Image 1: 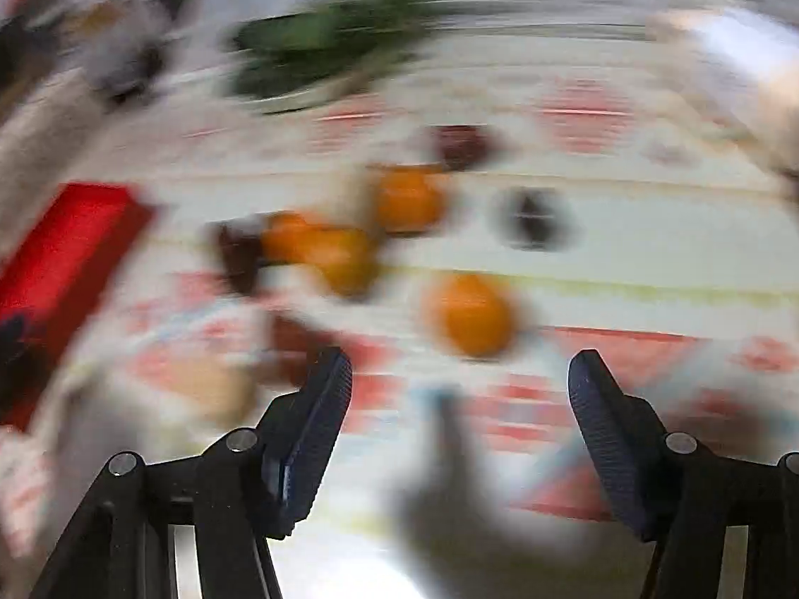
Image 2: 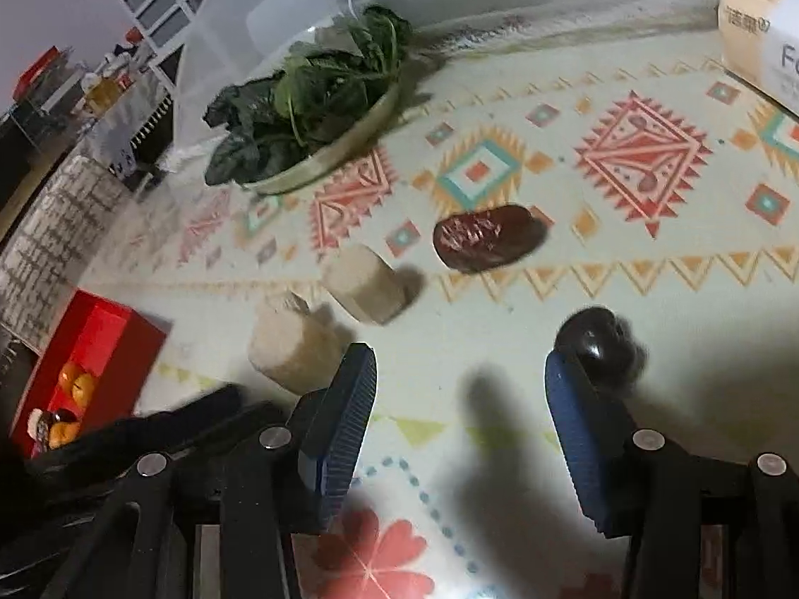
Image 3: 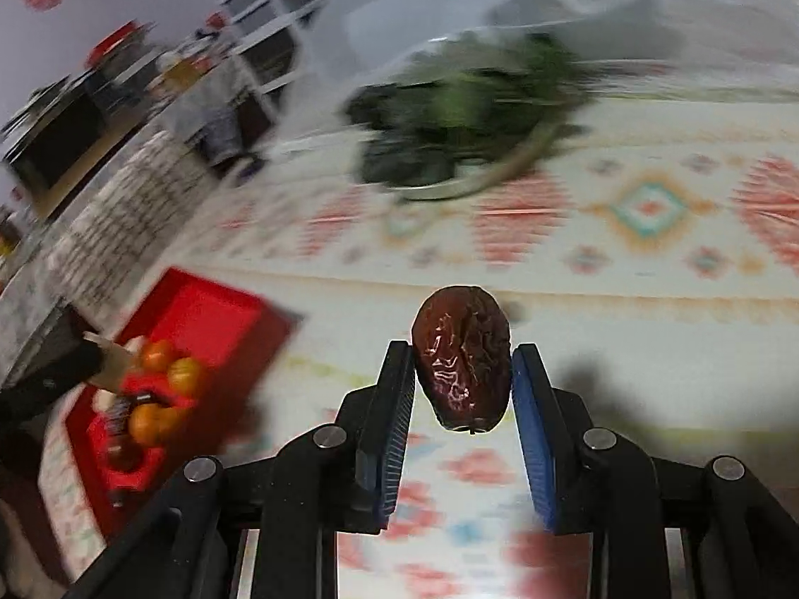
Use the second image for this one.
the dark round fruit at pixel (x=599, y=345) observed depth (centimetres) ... 12.9
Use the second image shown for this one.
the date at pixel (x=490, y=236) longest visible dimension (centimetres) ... 5.3
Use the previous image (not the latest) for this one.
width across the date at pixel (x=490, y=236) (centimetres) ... 2.6
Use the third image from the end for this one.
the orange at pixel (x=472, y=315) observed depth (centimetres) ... 16.0
